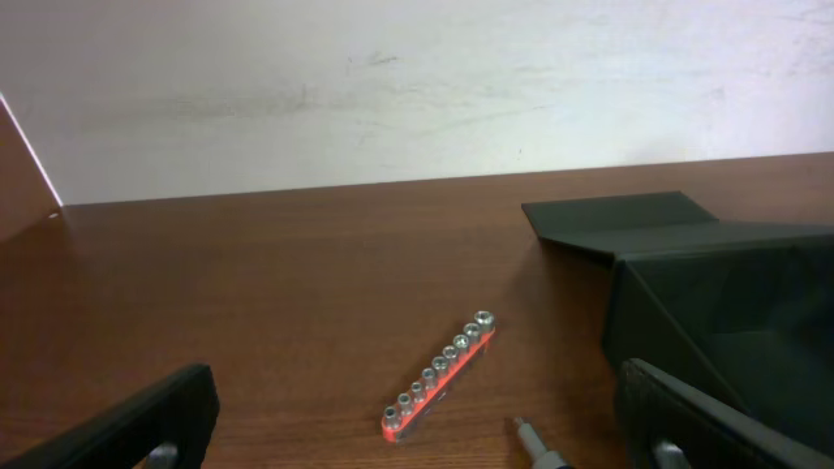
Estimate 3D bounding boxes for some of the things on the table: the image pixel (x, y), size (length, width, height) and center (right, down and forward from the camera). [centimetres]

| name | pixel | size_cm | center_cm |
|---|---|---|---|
| red socket set | [400, 418] | [11.8, 2.0, 2.2] | [1.8, 10.1, 30.1] |

